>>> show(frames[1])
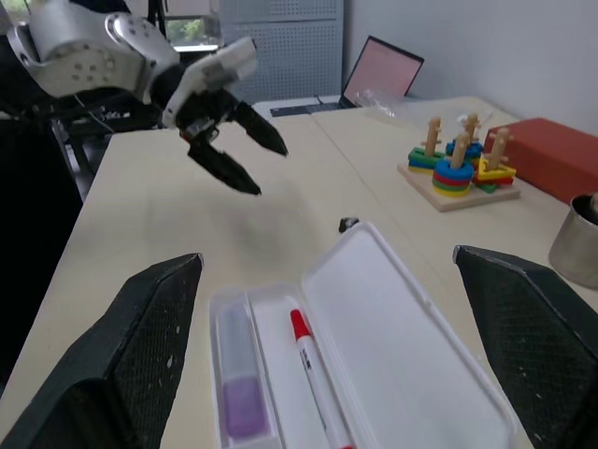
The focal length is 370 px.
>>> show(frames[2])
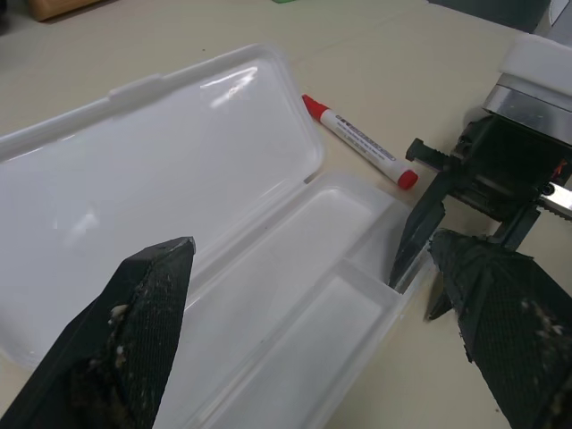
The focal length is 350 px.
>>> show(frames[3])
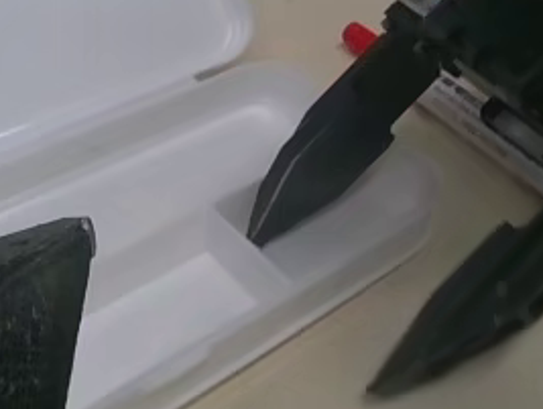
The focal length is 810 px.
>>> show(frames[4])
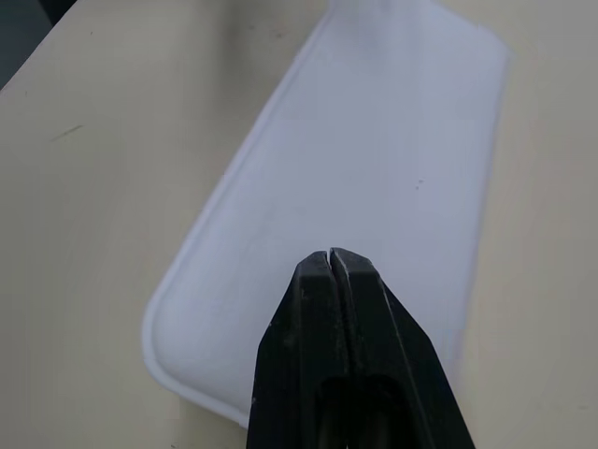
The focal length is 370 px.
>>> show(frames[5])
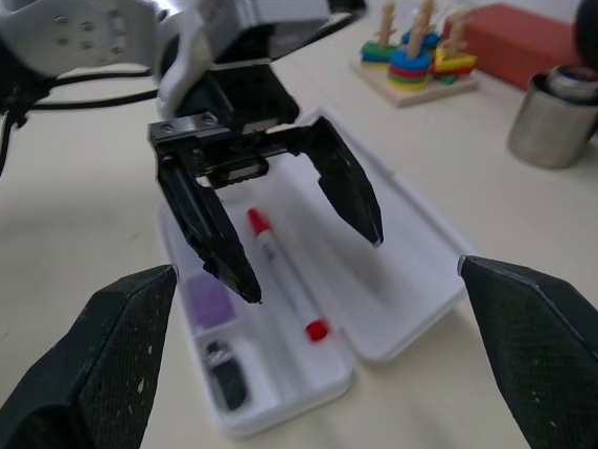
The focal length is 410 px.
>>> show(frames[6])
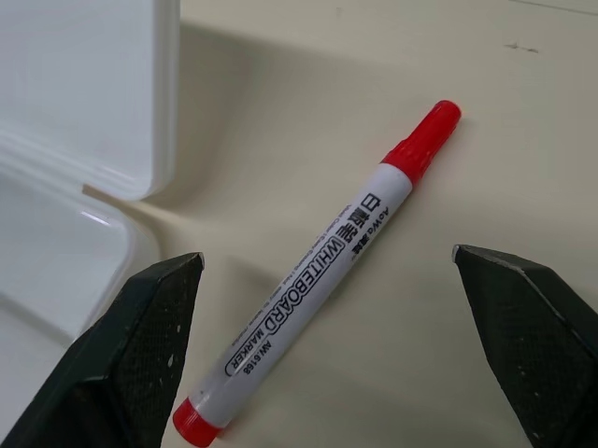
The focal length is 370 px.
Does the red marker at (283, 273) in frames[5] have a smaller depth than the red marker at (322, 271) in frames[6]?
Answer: no
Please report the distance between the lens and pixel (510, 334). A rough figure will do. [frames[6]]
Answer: 8 centimetres
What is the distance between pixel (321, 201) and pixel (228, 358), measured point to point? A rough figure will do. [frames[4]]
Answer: 6 centimetres
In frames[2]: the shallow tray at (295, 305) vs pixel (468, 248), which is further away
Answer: the shallow tray at (295, 305)
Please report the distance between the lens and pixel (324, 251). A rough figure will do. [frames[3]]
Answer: 23 centimetres
